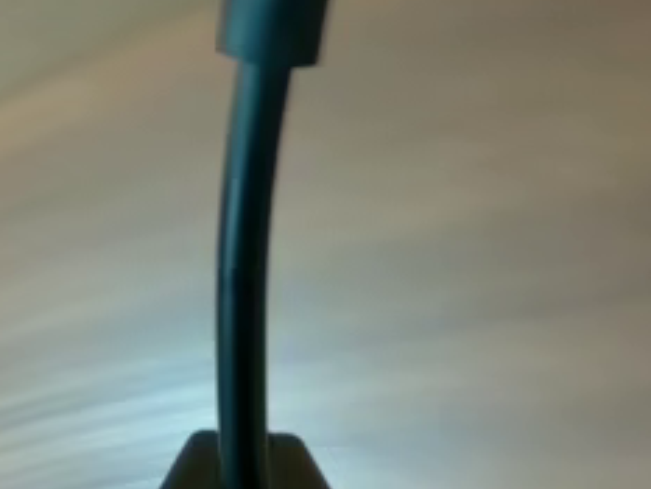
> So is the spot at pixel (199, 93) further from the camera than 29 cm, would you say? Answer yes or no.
Yes
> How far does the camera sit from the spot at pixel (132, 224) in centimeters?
51.5 cm
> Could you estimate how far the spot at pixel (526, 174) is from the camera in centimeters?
39.4 cm
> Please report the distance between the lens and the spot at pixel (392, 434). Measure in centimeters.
39.6 cm
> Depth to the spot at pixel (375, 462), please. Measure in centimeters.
39.7 cm
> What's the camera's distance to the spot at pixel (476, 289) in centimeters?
39.3 cm
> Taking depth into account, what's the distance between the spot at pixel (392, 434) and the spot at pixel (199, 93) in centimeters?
22.7 cm
